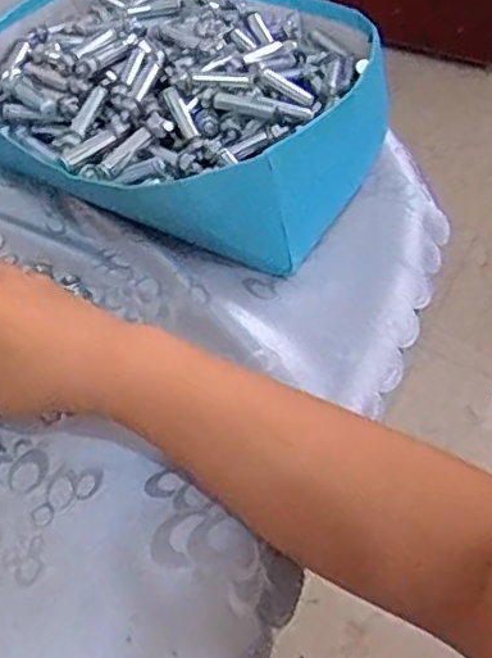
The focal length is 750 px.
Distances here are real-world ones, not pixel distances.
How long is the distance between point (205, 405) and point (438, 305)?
116.3 centimetres

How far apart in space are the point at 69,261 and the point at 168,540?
0.20 m

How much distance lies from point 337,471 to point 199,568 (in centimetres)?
8.2

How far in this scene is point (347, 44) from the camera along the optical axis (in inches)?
22.24

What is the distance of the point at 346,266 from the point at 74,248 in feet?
0.61

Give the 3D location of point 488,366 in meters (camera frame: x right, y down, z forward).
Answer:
(0.453, 0.062, 1.429)

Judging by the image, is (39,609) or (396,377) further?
(396,377)

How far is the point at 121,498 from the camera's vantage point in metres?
0.40

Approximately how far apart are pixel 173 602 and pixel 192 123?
0.28m

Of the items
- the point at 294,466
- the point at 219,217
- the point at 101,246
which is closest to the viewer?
the point at 294,466

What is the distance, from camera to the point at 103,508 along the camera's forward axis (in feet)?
1.31

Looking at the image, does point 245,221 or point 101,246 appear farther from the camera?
point 101,246

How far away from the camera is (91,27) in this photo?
1.851ft

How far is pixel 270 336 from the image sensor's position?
461mm

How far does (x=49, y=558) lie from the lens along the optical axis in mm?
384

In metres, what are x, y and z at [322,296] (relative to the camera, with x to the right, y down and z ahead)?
(0.050, -0.023, 0.489)

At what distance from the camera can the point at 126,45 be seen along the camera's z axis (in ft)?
1.67

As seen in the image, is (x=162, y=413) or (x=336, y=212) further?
(x=336, y=212)

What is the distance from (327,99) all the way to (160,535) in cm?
29.9

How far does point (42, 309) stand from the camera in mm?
384

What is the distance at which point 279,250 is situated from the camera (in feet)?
1.57

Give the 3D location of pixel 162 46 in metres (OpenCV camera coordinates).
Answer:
(-0.061, -0.204, 0.516)

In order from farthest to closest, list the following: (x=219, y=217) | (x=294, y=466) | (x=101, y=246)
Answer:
(x=101, y=246)
(x=219, y=217)
(x=294, y=466)
